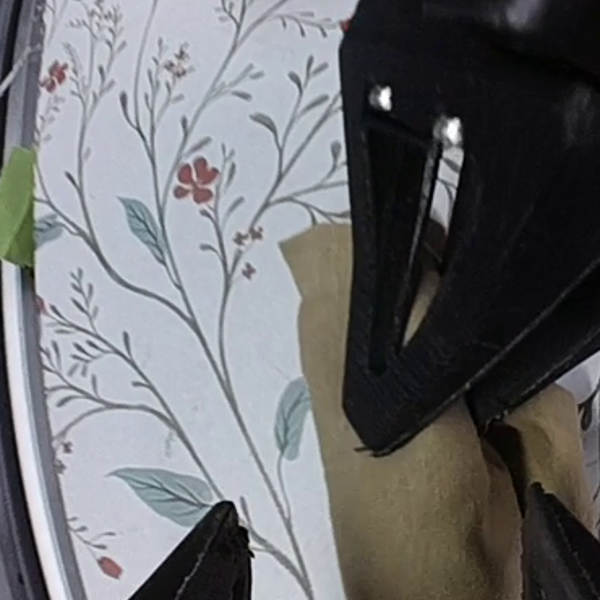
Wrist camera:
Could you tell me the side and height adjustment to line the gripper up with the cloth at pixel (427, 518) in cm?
Right by 0.8 cm / up by 0.1 cm.

